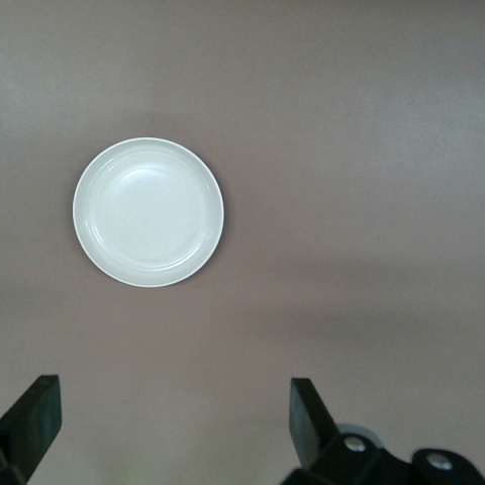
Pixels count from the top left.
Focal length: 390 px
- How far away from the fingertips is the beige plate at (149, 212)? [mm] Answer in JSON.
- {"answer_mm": 390}
